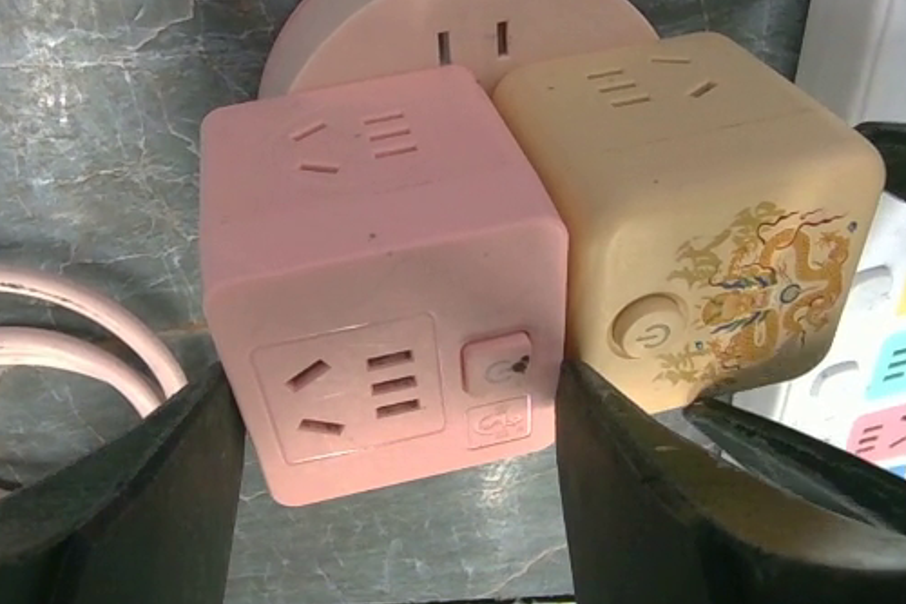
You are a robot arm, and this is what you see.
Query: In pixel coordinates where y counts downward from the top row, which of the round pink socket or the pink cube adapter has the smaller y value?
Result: the round pink socket
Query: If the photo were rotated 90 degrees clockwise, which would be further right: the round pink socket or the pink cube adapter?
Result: the round pink socket
